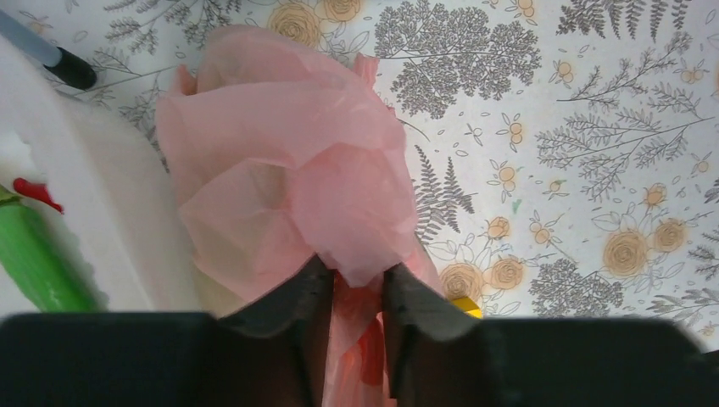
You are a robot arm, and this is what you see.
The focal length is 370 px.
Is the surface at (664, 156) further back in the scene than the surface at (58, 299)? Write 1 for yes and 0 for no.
1

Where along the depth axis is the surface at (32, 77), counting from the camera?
From where the picture was taken, the surface at (32, 77) is about 12.2 centimeters away.

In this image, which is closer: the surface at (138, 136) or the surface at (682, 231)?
Of the surface at (138, 136) and the surface at (682, 231), the one in front from the camera's view is the surface at (138, 136).

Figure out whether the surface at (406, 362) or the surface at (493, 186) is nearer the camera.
Between the surface at (493, 186) and the surface at (406, 362), the one more in the foreground is the surface at (406, 362).

